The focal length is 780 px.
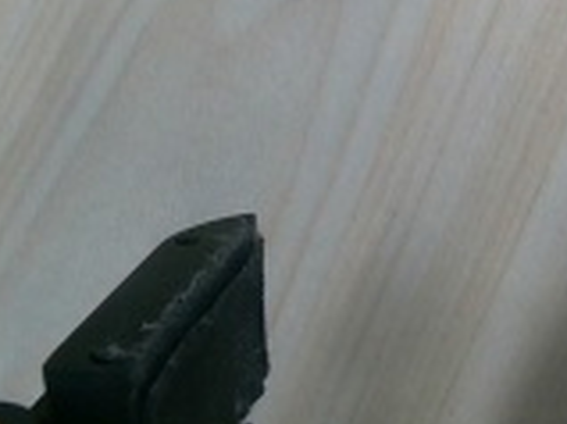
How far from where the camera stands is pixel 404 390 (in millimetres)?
129

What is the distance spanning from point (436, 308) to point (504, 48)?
0.046 metres

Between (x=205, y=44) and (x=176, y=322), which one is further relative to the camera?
(x=205, y=44)

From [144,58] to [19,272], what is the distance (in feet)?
0.138

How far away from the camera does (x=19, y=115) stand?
0.480 ft

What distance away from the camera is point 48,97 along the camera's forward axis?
14.6cm

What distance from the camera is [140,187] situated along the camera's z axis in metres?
0.141

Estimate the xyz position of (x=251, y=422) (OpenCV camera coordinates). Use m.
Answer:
(-0.005, 0.035, 0.134)

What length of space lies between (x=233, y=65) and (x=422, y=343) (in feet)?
0.189

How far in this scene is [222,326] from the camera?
8.4 cm

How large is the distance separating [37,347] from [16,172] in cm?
3.0

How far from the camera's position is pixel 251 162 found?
137 mm

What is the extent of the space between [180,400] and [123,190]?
72mm

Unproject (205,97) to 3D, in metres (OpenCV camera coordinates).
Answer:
(-0.013, -0.020, 0.140)

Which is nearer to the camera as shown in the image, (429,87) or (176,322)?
(176,322)

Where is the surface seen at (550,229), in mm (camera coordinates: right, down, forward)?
(45, 3, 125)

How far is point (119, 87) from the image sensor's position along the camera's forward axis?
14.3 cm

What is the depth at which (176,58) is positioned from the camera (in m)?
0.141

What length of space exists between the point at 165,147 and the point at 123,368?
75 millimetres

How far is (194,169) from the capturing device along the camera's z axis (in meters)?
0.139

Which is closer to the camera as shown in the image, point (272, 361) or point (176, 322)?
point (176, 322)
